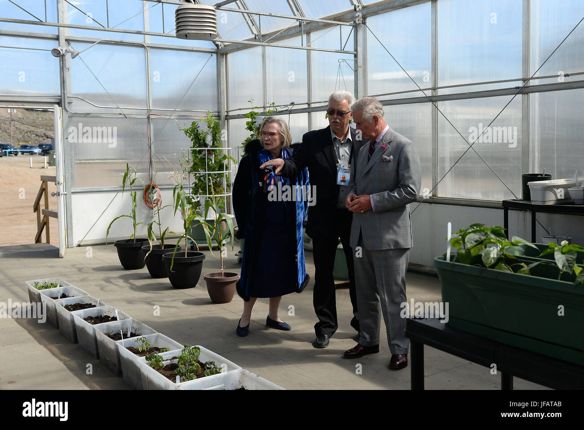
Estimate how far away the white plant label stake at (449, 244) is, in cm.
174.6
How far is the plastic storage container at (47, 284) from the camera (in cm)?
460.5
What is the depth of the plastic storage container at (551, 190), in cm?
431.6
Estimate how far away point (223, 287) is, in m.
4.695
